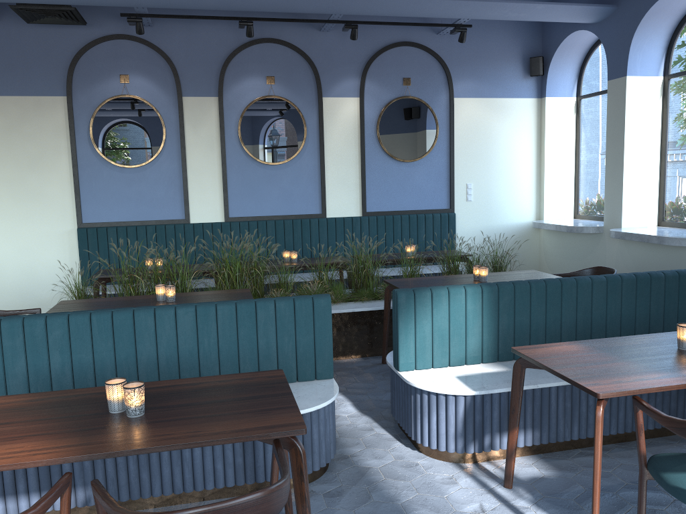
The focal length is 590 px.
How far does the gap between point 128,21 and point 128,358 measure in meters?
4.57

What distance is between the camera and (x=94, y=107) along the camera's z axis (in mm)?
6966

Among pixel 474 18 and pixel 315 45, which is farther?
pixel 315 45

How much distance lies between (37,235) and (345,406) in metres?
4.71

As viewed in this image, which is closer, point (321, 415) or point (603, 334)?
point (321, 415)

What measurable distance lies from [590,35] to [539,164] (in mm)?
1759

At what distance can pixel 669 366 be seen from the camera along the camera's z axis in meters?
2.64

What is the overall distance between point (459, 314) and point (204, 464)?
1706 millimetres

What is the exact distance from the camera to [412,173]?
792 centimetres

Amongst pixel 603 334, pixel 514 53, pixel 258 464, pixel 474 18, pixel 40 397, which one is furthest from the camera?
pixel 514 53

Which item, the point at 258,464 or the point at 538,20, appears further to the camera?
the point at 538,20

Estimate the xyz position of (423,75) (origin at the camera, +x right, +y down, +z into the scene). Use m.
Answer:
(1.05, -2.39, 7.80)

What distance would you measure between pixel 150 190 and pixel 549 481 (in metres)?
5.68

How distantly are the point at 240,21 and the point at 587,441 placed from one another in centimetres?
552

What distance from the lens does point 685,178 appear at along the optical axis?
6.45 metres

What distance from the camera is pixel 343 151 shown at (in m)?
7.68

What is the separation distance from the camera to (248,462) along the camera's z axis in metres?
3.03

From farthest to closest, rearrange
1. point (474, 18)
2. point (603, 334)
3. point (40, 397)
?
point (474, 18), point (603, 334), point (40, 397)

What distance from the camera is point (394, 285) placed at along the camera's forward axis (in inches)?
191

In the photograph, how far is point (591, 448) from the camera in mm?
3526

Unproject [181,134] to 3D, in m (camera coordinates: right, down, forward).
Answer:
(-1.95, -1.48, 7.20)

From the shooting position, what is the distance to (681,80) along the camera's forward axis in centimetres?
643

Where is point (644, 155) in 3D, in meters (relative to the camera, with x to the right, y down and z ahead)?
(3.40, -1.15, 6.71)
